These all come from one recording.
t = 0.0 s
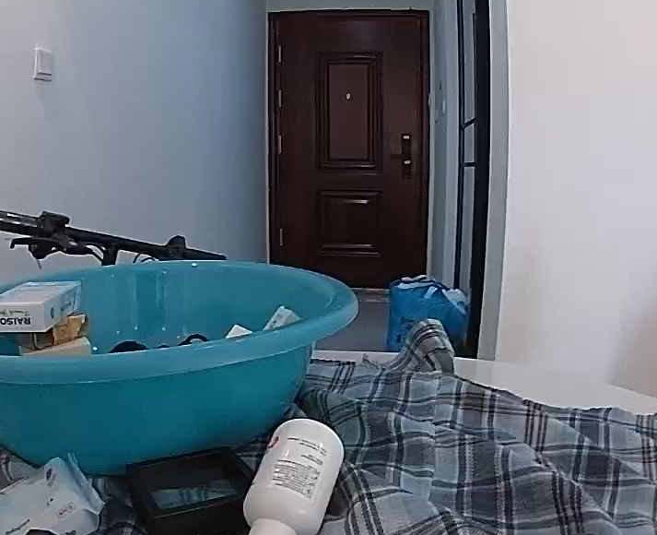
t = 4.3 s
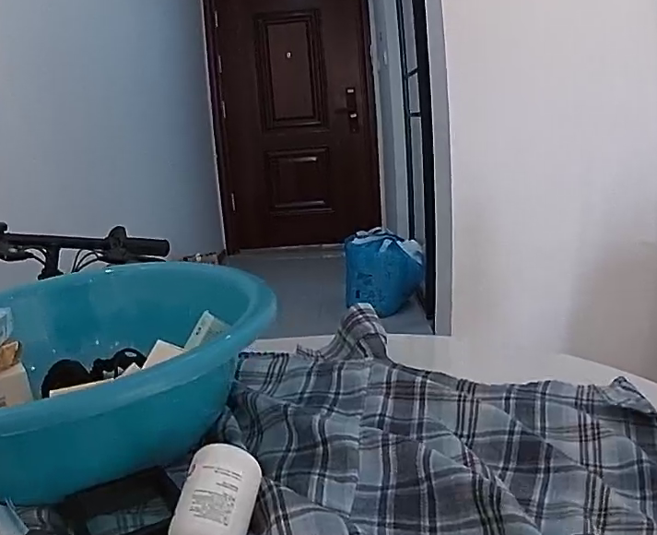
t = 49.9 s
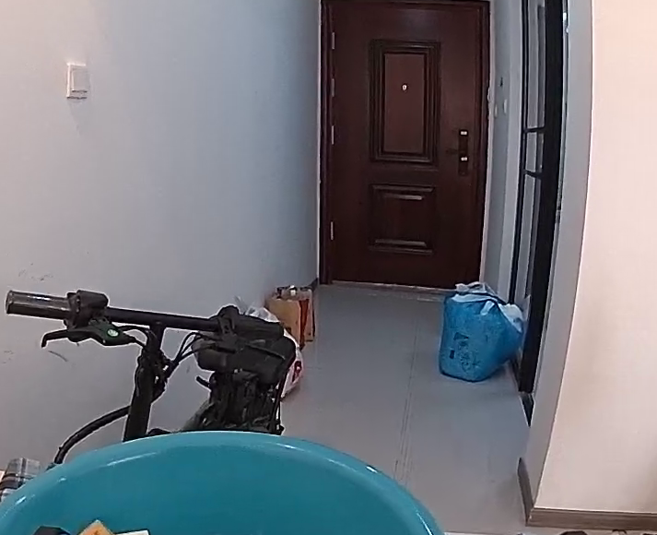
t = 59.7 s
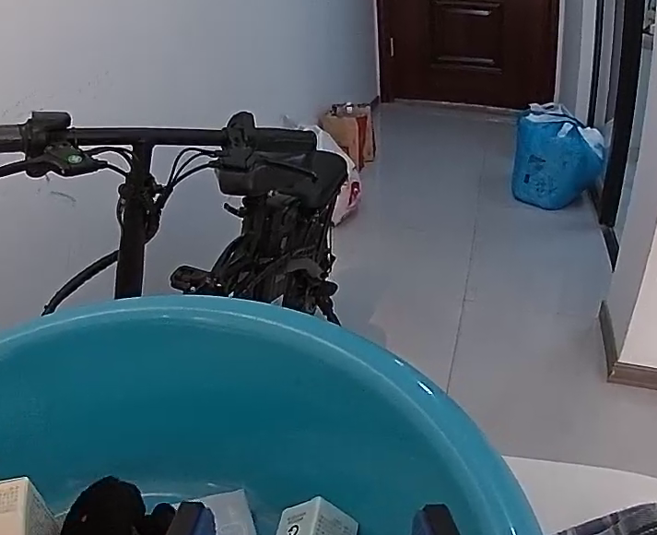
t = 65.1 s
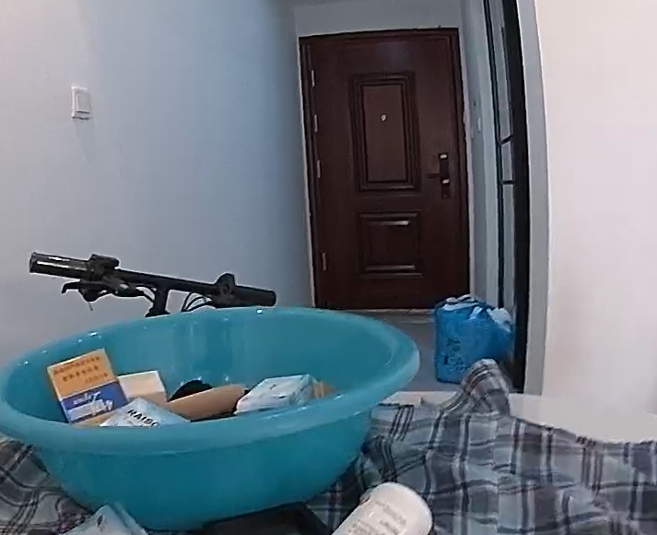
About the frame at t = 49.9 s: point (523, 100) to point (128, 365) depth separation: 124.2 centimeters
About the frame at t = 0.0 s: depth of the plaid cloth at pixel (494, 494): 29.4 centimeters
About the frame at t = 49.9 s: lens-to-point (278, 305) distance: 299.5 centimeters
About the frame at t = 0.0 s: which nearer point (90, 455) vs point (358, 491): point (358, 491)
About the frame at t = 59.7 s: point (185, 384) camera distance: 28.5 centimeters
